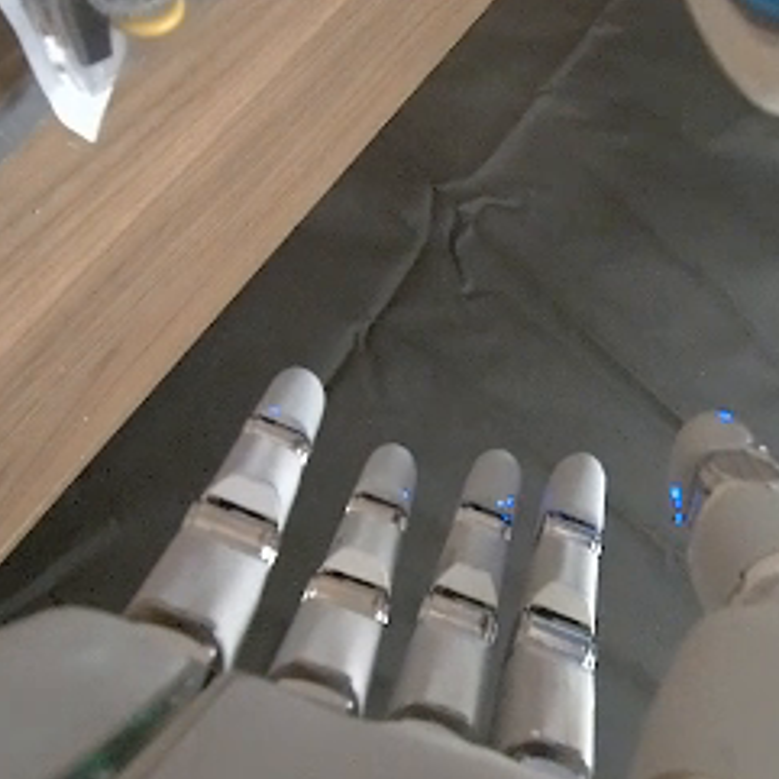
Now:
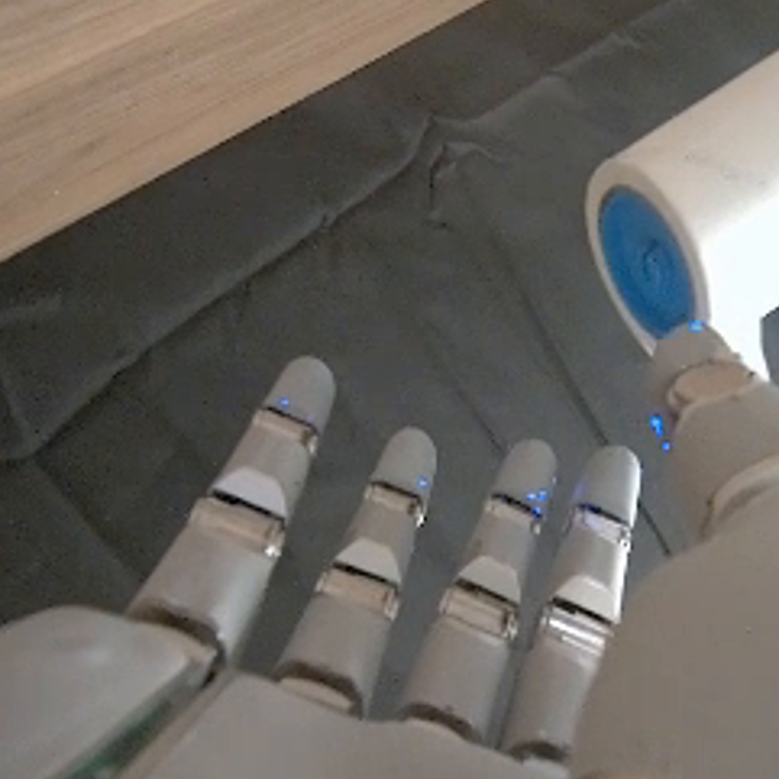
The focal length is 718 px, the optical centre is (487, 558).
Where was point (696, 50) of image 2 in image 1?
[684, 7]
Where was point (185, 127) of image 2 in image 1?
[194, 299]
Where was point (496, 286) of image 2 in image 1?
[551, 335]
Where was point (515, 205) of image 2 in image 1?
[546, 243]
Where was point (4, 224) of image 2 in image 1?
[42, 473]
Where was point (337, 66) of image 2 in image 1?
[326, 174]
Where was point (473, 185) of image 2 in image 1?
[497, 240]
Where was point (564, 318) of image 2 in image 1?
[632, 341]
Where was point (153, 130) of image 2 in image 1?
[164, 317]
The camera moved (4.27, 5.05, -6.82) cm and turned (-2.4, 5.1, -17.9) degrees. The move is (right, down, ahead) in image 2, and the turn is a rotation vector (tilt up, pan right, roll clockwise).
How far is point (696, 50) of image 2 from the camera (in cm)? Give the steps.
Match in image 1: (684, 7)
Lens distortion: small, but non-square pixels can throw off triangulation
Depth: about 66.0 cm
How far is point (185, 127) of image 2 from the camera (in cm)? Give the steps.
Match in image 1: (194, 299)
Lens distortion: small, but non-square pixels can throw off triangulation
Depth: about 46.8 cm
